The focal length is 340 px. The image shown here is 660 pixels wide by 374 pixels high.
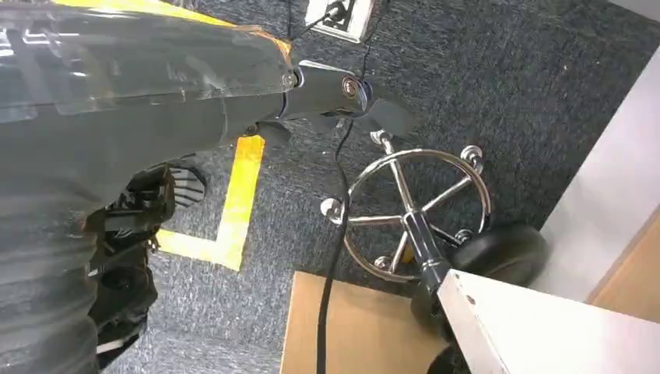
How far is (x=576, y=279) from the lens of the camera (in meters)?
0.693

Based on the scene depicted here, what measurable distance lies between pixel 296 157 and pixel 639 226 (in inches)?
26.37

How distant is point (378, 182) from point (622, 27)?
57.6cm

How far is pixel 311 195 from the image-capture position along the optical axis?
2.625 ft

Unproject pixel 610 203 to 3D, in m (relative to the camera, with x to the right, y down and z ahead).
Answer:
(0.564, 0.030, 0.671)

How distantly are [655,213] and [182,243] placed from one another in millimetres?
980

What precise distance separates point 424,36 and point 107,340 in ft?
2.345

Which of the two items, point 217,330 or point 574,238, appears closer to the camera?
point 574,238

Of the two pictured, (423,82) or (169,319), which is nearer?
(423,82)

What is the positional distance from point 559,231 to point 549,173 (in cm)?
13.5

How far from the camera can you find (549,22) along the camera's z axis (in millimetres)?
664

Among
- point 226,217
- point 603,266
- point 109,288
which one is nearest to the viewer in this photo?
point 109,288

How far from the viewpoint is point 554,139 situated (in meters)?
0.749

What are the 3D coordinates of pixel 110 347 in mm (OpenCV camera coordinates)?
(-262, 189, 400)

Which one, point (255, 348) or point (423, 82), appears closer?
point (423, 82)

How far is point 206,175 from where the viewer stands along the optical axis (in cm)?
77.9

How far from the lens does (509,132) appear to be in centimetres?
74.3

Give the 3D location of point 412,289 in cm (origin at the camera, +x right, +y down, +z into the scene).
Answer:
(21.8, 26.5, 88.9)

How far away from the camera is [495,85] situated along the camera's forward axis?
706 mm

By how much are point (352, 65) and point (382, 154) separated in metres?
0.204

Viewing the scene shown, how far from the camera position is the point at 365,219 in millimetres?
737

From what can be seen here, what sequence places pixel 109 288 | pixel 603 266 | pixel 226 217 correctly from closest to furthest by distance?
1. pixel 109 288
2. pixel 603 266
3. pixel 226 217

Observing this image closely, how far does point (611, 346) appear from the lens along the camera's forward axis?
0.448 ft
